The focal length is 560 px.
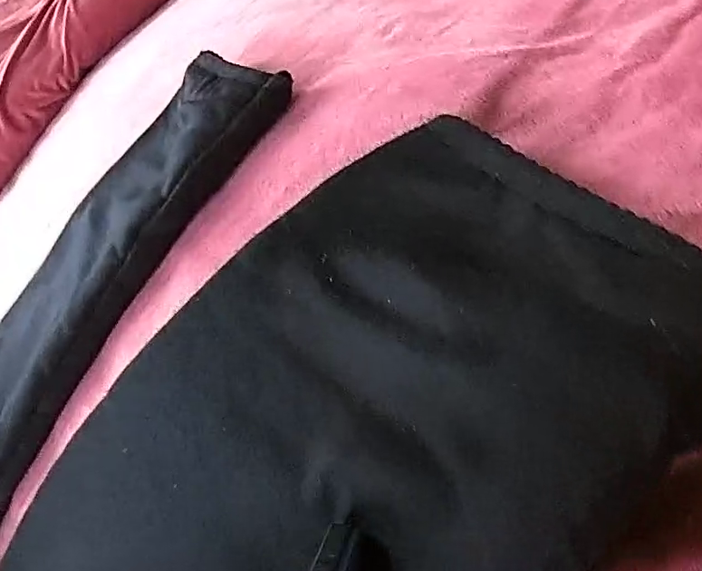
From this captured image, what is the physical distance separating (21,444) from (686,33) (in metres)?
0.32

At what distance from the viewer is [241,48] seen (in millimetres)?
360

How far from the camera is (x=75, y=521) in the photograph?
0.529ft

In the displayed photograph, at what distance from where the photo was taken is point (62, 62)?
2.720 ft

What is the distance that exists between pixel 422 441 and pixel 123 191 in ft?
0.77

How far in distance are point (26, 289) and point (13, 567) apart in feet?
0.63

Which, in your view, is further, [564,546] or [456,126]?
[456,126]

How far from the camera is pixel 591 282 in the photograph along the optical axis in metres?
0.11

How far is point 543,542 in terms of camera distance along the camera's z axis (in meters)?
0.08

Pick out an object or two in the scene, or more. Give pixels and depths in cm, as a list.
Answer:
- pants (414,374): 11.6 cm
- leg (159,193): 24.5 cm

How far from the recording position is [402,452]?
108 mm

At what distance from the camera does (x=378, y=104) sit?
0.21 m

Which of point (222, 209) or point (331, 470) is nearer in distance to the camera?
point (331, 470)

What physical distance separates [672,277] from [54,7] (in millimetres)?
1091

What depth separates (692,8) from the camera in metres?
0.15

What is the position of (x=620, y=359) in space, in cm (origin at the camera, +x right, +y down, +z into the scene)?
(5.0, 1.3, 9.5)

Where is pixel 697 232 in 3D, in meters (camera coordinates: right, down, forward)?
(0.081, -0.016, 0.115)
